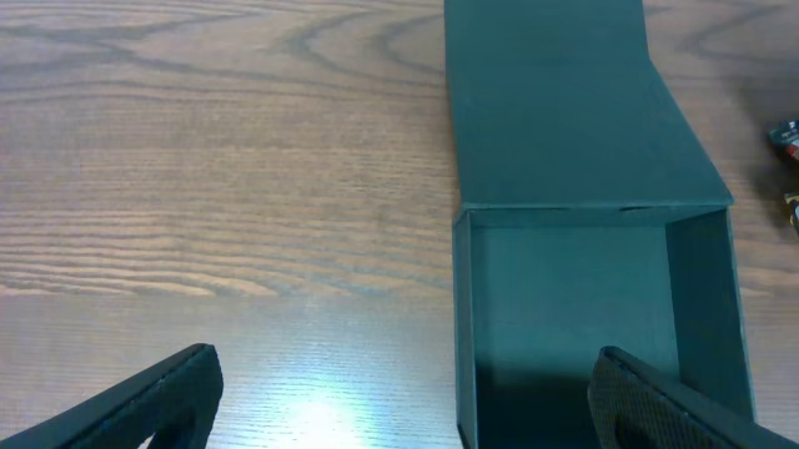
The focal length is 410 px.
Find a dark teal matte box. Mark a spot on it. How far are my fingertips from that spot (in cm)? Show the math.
Where the fingertips would meet: pixel (398, 368), depth ≈ 9.5 cm
Dark teal matte box: pixel (594, 255), depth ≈ 37.1 cm
Forward = object depth - fingertip depth = 37.1 - 9.5 = 27.6 cm
Right of the fingertips ≈ 17.7 cm
Down from the fingertips ≈ -0.6 cm
Total distance = √(forward² + right² + down²) = √(27.6² + 17.7² + (-0.6)²) = 32.8 cm
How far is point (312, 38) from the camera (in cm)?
41.4
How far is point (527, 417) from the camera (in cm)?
35.1
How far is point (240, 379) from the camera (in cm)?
36.7
